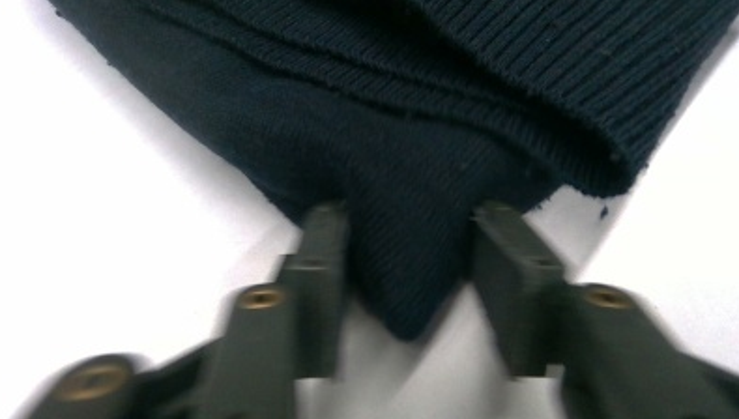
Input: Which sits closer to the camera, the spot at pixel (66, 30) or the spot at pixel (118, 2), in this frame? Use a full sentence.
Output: Measured from the camera, the closer of the spot at pixel (66, 30) and the spot at pixel (118, 2) is the spot at pixel (118, 2).
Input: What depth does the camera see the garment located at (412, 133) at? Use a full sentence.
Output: In this image, the depth of the garment located at (412, 133) is roughly 8.8 cm.
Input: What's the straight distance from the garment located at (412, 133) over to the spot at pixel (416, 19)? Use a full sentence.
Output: The direct distance between the garment located at (412, 133) and the spot at pixel (416, 19) works out to 2.5 cm.
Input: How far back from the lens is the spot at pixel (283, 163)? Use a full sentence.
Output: From the viewpoint of this photo, the spot at pixel (283, 163) is 9.1 cm away.
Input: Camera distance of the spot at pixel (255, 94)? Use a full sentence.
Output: Measured from the camera, the spot at pixel (255, 94) is 9.3 cm away.
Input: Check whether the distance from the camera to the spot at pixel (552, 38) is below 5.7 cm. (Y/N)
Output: N
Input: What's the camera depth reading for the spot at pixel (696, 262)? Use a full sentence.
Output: Seen from the camera, the spot at pixel (696, 262) lies at a depth of 11.0 cm.
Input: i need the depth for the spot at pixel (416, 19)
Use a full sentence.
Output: The z-distance from the camera to the spot at pixel (416, 19) is 8.9 cm.
